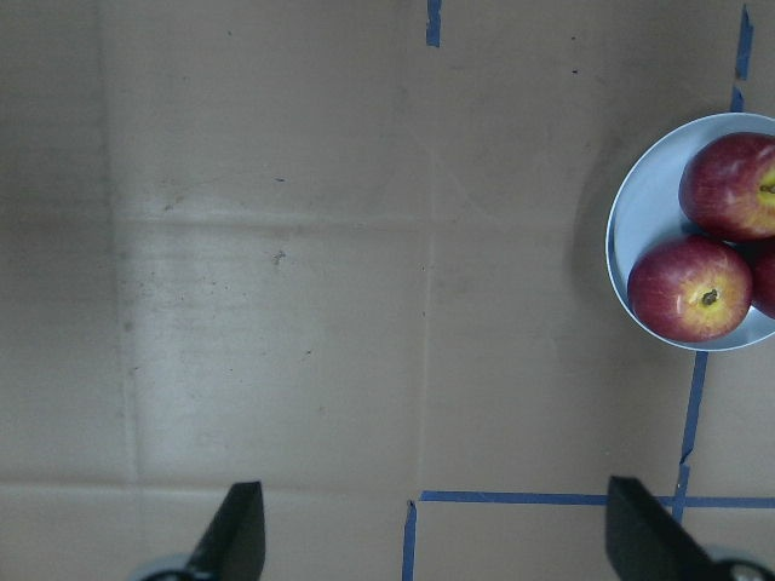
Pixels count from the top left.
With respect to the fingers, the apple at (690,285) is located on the right.
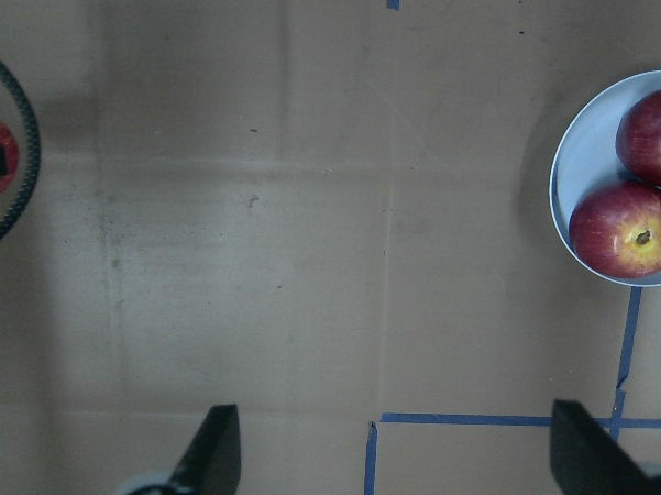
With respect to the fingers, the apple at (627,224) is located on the right.
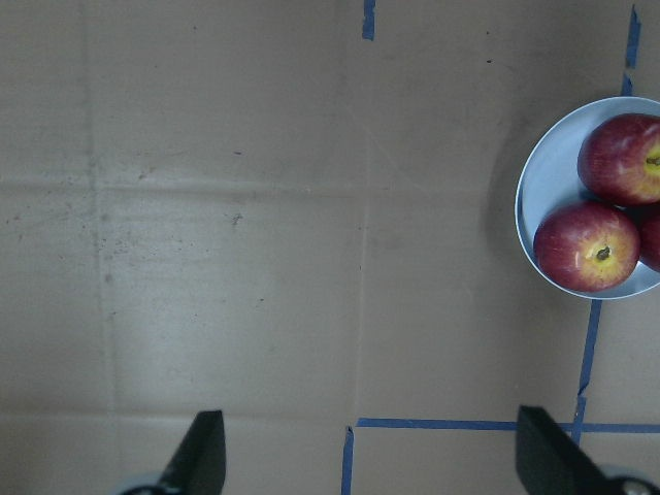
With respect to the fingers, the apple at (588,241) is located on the right.
